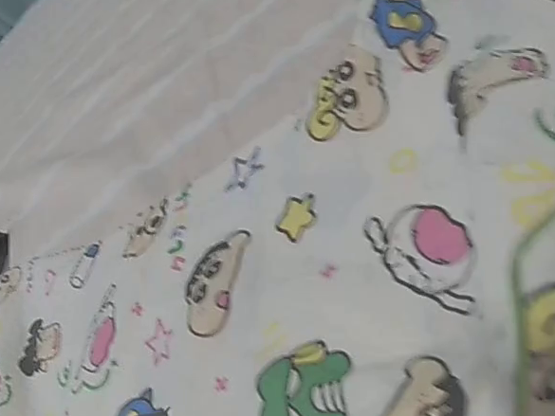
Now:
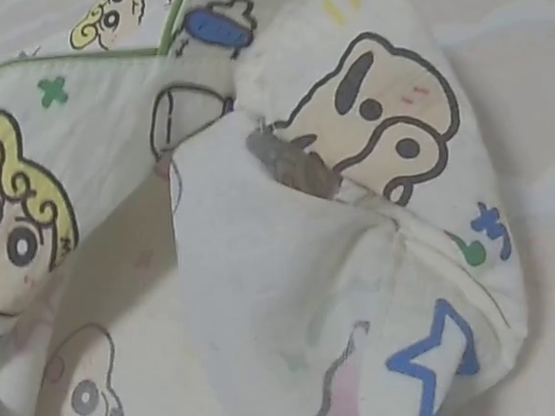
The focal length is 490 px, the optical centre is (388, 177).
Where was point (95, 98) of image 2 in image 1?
out of view
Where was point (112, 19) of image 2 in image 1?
[350, 99]
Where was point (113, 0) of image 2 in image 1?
[341, 79]
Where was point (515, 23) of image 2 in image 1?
out of view
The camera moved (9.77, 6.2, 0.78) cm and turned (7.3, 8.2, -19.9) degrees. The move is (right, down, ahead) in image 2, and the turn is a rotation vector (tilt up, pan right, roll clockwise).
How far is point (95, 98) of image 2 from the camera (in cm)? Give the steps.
In image 1: out of view, so can't triangulate
Estimated depth ≈ 11.2 cm
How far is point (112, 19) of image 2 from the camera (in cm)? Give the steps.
In image 1: (350, 99)
Lens distortion: too large to triangulate
Estimated depth ≈ 22.1 cm
